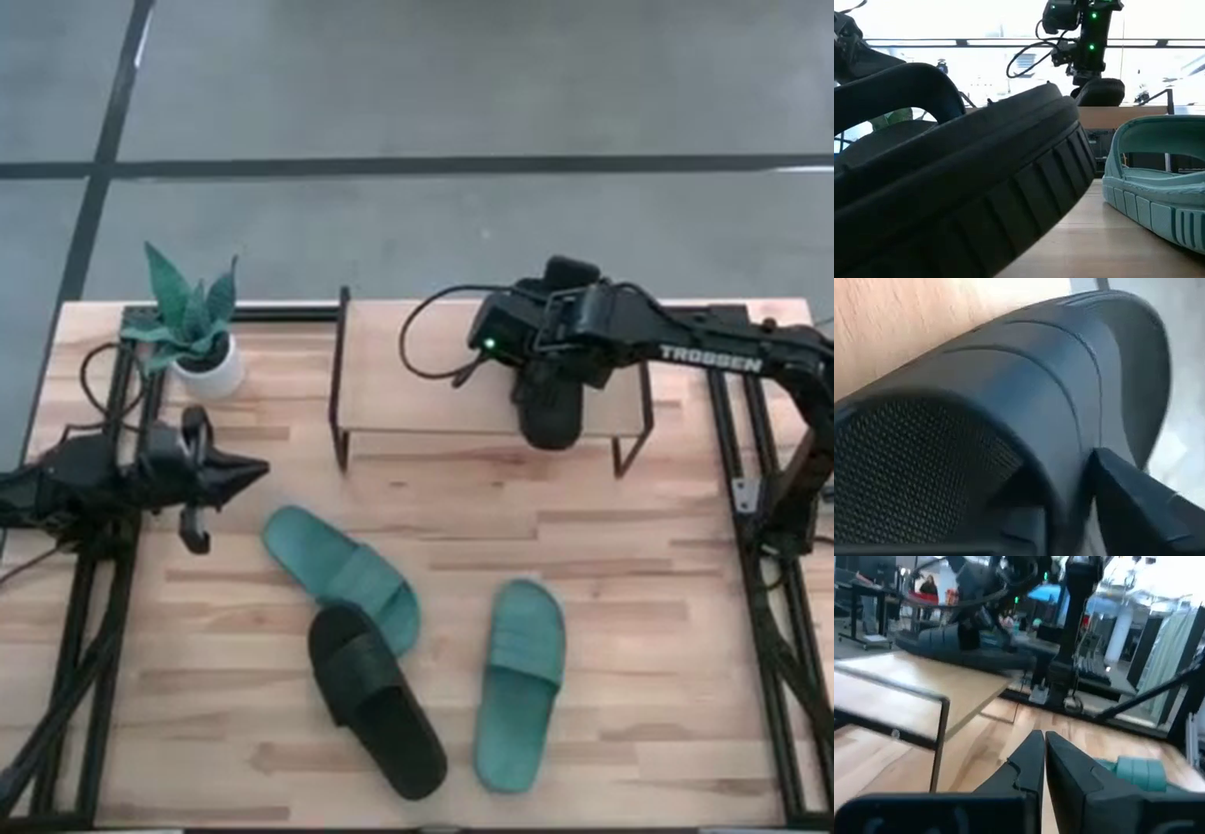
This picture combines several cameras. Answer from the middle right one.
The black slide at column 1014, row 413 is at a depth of 0.089 metres.
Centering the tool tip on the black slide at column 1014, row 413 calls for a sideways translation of 0.018 metres to the left.
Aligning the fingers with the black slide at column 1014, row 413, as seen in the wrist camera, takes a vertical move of 0.022 metres up.
